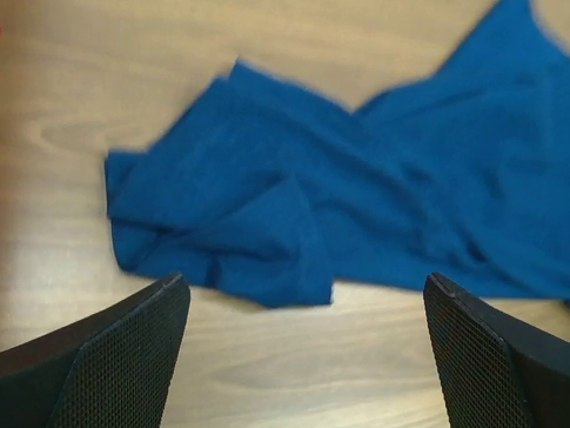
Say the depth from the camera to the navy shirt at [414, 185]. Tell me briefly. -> I'd estimate 34 cm.
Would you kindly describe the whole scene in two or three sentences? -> A blue cloth, possibly a garment, is spread out with folds and wrinkles on a light brown surface with a wood grain. It stretches from the left part of the view to the right edge. Two dark, textured gripper fingers reach in from the bottom corners.
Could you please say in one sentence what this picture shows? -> A crumpled piece of blue fabric lies on a light wooden surface, with two dark gripper fingers at the bottom of the view.
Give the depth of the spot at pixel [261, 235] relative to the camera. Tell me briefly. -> It's roughly 27 cm from the lens.
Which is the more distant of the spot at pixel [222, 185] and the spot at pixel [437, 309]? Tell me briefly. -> I'd go with the spot at pixel [222, 185].
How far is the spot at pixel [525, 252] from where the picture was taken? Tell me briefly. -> Roughly 39 cm.
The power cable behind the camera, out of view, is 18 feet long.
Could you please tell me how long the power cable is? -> 18 feet
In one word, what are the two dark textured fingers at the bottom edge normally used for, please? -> Gripping
